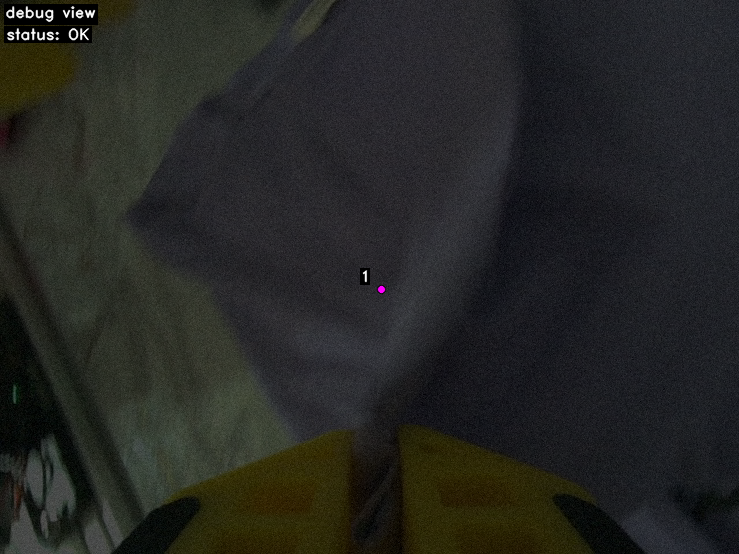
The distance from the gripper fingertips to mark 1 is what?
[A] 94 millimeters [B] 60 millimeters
A
